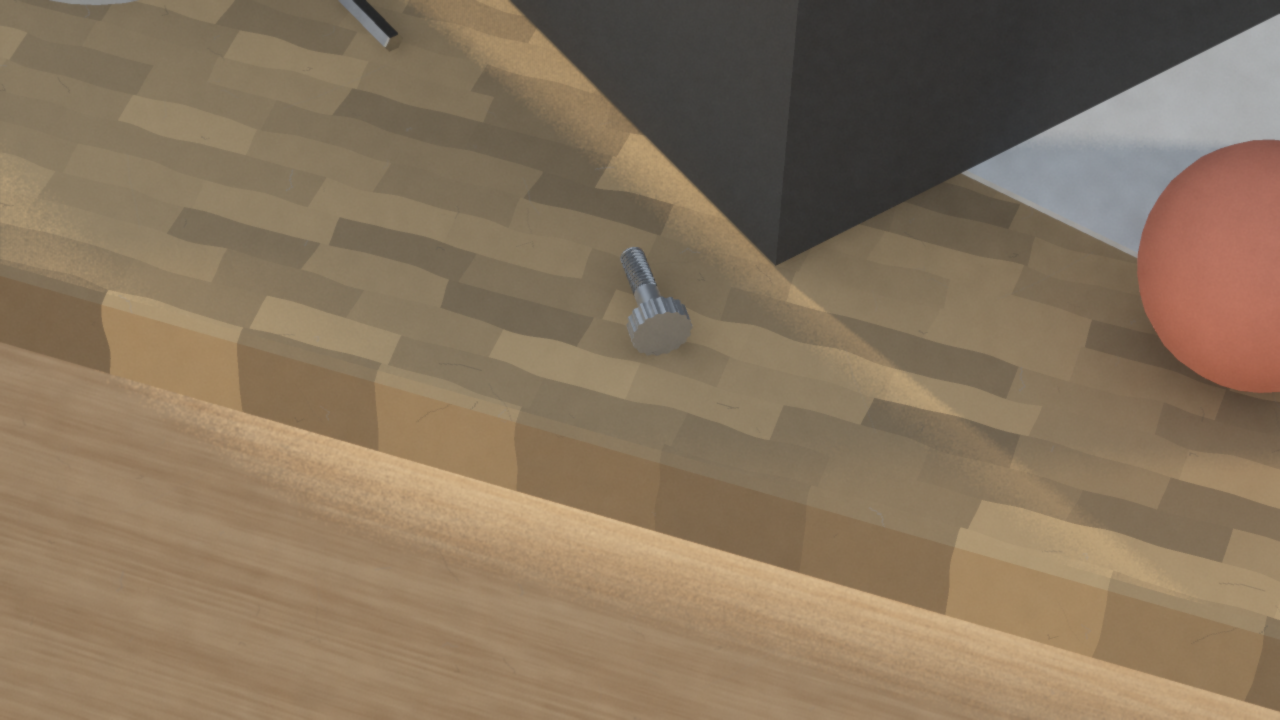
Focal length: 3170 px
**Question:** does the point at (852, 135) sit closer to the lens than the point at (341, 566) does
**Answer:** yes

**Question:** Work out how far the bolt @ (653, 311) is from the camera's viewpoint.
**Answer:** Roughly 72.0 cm from the viewpoint.

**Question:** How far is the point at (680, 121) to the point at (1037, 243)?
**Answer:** About 9.0 cm.

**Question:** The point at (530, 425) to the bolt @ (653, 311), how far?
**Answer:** Around 3.8 cm.

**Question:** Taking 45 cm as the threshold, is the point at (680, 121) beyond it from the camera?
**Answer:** yes

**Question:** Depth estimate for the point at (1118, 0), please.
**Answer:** It's roughly 76.3 cm from the lens.

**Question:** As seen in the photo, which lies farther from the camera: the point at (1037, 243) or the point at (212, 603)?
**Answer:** the point at (212, 603)

